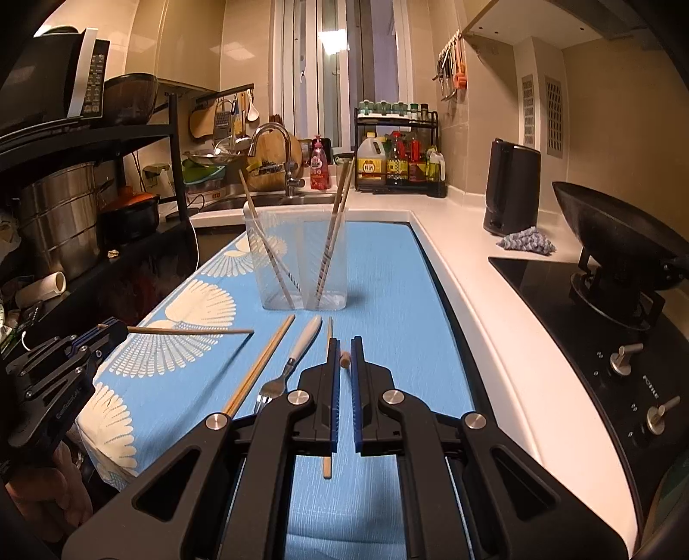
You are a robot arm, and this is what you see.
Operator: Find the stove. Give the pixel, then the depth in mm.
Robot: (x=560, y=293), 324 mm
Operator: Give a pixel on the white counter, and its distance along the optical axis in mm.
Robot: (x=469, y=275), 397 mm
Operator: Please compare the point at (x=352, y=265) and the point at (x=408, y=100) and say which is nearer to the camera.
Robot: point at (x=352, y=265)
